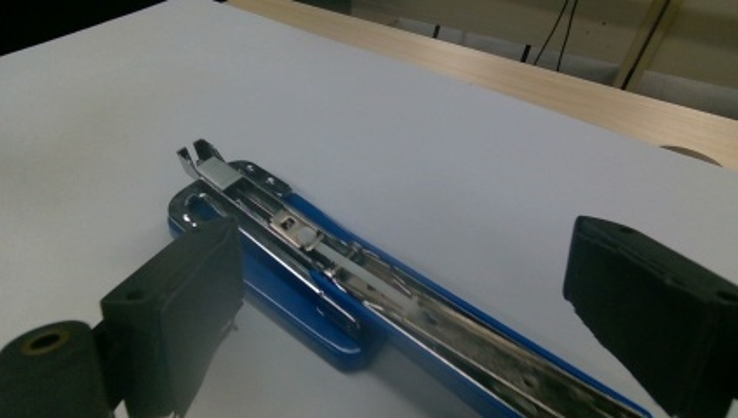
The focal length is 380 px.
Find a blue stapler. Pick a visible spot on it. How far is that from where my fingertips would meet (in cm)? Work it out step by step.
Where the fingertips would meet: pixel (398, 230), depth: about 11.2 cm
Blue stapler: pixel (348, 300), depth: about 13.6 cm
Ahead = object depth - fingertip depth = 13.6 - 11.2 = 2.4 cm
Right of the fingertips: about -1.6 cm
Down from the fingertips: about 2.7 cm
Total distance = sqrt(ahead^2 + right^2 + down^2) = sqrt(2.4^2 + (-1.6)^2 + 2.7^2) = 4.0 cm
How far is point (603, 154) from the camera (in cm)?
23.2
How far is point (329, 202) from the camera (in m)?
0.213
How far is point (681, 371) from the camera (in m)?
0.065
